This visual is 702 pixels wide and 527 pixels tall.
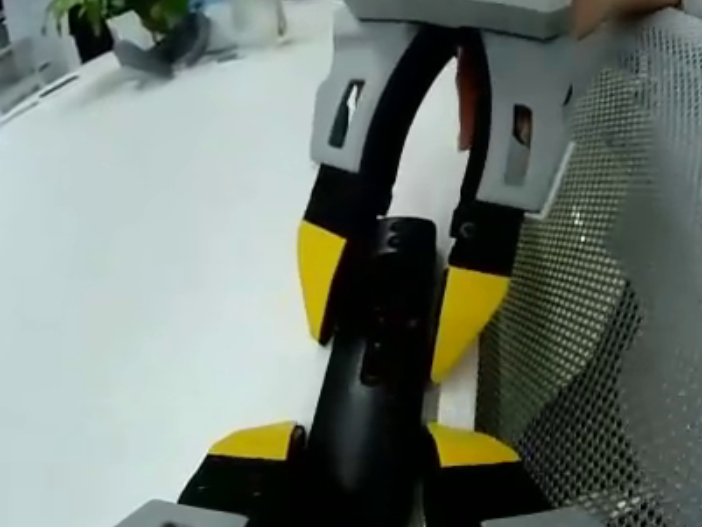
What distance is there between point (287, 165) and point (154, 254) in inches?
4.55

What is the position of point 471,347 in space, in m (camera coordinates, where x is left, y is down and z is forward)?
(-0.052, 0.037, 0.152)

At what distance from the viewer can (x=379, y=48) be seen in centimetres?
11.1

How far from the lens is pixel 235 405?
0.140 m

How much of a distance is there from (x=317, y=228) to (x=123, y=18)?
0.642m

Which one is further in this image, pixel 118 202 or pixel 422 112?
pixel 422 112

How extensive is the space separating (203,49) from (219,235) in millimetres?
491

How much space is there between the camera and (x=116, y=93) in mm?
470

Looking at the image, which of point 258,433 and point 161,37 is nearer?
point 258,433

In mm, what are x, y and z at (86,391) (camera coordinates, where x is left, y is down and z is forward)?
(129, 64, 140)

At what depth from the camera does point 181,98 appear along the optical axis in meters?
0.397

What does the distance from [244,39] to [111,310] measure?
544 millimetres

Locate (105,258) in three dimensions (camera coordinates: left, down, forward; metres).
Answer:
(0.160, -0.001, 0.204)

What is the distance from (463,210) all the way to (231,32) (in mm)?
604

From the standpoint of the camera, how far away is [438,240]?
20.1 centimetres

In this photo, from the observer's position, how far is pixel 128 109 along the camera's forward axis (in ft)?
1.311

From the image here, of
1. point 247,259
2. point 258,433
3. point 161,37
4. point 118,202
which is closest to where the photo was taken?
point 258,433

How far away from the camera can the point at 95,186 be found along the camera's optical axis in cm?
26.8

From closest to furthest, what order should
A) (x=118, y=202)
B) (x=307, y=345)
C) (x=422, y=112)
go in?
1. (x=307, y=345)
2. (x=118, y=202)
3. (x=422, y=112)

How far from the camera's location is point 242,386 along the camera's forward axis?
0.146 meters

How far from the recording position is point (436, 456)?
0.300 feet

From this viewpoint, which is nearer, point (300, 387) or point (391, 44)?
point (391, 44)

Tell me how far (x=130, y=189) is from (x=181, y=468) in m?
0.224
